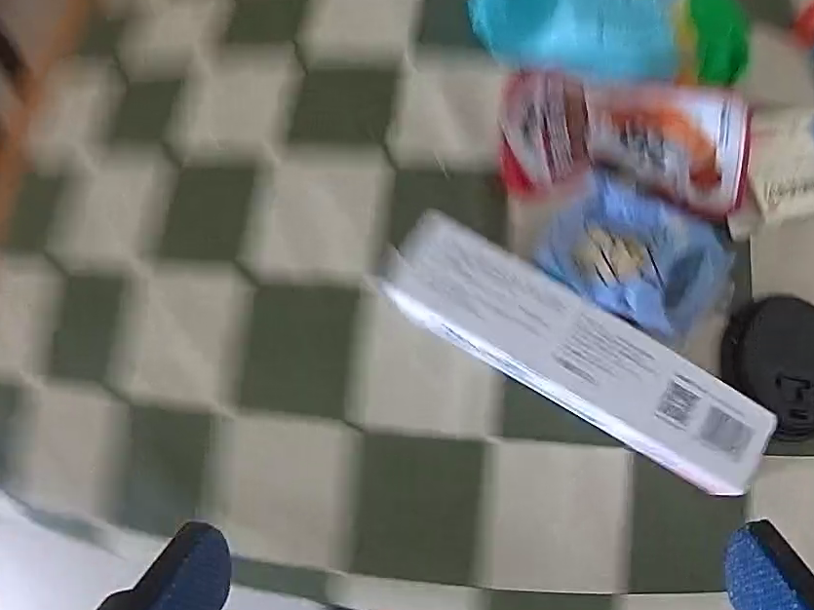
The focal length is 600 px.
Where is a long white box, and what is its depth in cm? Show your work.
Location: (574, 361)
Edges: (554, 402), (605, 312)
Apparent size = √((605 − 554)² + (402 − 312)²) = 103 px
Real size ≈ 5.1 cm
Distance = focal length × real size ÷ apparent size = 600 × 5.1 ÷ 103 = 29.7 cm
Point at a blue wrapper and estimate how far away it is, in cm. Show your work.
Location: (627, 260)
Edges: (552, 208), (723, 303)
Apparent size = √((723 − 552)² + (303 − 208)²) = 196 px
Real size ≈ 10.4 cm
Distance = focal length × real size ÷ apparent size = 600 × 10.4 ÷ 196 = 31.8 cm
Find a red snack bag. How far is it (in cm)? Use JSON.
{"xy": [622, 141], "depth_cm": 31.1}
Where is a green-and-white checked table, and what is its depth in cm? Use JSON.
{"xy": [200, 294], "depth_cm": 30.1}
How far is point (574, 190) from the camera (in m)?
0.307
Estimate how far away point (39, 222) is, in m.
0.311
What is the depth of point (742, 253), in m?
0.301
